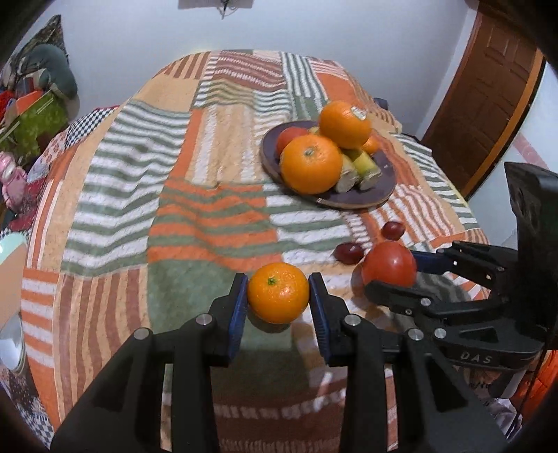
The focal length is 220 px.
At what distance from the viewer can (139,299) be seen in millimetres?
131

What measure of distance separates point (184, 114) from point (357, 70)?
4.849 feet

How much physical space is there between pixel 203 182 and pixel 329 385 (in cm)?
23.6

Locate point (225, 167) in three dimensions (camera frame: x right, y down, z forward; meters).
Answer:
(-0.068, -0.071, 0.254)

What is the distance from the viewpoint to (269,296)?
103mm

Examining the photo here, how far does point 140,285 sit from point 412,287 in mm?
242

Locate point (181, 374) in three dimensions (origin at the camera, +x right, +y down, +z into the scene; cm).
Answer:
(-2.9, 4.4, 4.7)

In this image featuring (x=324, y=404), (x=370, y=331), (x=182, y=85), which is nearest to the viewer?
(x=370, y=331)

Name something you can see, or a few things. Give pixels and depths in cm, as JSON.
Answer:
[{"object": "mandarin", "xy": [278, 293], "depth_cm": 10.4}, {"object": "quilt", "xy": [209, 216], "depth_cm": 20.4}]

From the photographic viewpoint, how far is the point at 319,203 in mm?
234

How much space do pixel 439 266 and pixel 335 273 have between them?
9.4cm

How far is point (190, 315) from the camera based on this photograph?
12.5 centimetres

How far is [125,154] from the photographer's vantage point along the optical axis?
0.704 feet

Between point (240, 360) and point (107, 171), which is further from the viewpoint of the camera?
point (107, 171)

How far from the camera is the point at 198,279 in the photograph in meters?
0.143

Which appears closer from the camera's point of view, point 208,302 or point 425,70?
point 208,302

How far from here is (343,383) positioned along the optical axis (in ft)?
0.351

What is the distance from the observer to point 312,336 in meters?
0.137
